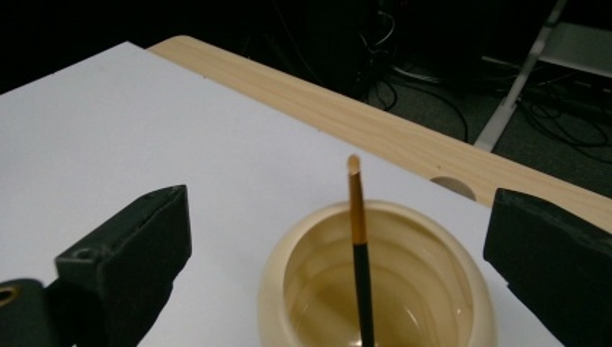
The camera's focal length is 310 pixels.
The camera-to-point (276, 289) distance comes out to 136 millimeters.
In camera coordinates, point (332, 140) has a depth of 327 millimeters.
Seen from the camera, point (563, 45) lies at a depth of 1138 millimeters.
